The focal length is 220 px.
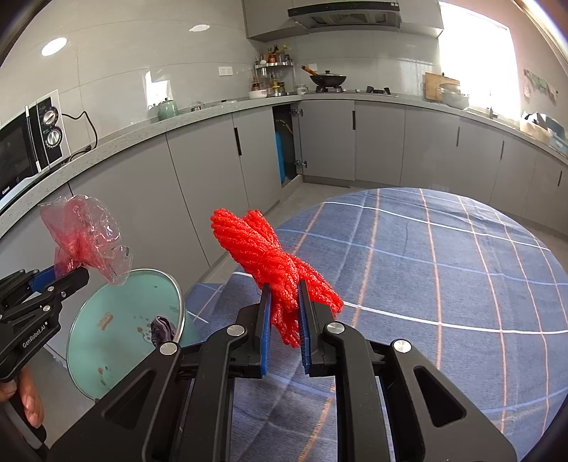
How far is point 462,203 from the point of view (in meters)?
0.320

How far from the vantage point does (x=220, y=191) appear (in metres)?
1.003

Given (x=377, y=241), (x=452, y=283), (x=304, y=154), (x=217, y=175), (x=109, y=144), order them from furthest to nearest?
(x=304, y=154) → (x=217, y=175) → (x=109, y=144) → (x=377, y=241) → (x=452, y=283)

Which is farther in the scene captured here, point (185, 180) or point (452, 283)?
point (185, 180)

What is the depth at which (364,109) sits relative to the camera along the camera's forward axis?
133.9 centimetres

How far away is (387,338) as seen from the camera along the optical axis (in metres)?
0.164

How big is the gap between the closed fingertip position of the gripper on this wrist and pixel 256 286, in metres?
0.101

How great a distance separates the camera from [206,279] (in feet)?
3.392

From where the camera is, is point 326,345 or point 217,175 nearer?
point 326,345

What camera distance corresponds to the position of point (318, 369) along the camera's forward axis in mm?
64

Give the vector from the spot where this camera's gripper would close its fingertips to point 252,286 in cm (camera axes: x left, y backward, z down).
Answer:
(3.1, -9.7, 2.0)

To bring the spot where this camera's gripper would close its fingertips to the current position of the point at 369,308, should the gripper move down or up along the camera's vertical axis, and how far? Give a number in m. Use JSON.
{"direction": "down", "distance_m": 0.038}

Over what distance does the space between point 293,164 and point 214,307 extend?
71.45 inches

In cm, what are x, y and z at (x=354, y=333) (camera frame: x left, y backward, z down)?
(-2.7, -7.3, 3.7)

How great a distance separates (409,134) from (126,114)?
187.0 centimetres

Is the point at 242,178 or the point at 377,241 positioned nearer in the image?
the point at 377,241

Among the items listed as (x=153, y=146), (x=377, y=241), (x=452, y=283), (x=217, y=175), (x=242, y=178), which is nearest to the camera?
(x=452, y=283)

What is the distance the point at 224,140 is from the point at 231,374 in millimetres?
1032

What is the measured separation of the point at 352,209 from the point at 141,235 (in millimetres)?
692

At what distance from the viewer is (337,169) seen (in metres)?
1.728

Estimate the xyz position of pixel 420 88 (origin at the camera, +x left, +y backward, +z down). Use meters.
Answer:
(-1.290, -1.377, -1.329)

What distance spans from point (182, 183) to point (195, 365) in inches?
33.26

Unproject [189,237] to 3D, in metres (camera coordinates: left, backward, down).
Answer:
(0.393, -0.883, 0.022)

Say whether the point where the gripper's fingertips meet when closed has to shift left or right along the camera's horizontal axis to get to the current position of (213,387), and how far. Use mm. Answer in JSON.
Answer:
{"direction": "left", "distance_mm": 21}

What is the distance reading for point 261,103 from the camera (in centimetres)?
109.5

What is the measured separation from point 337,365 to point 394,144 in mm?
1711

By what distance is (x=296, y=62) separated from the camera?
1.755m
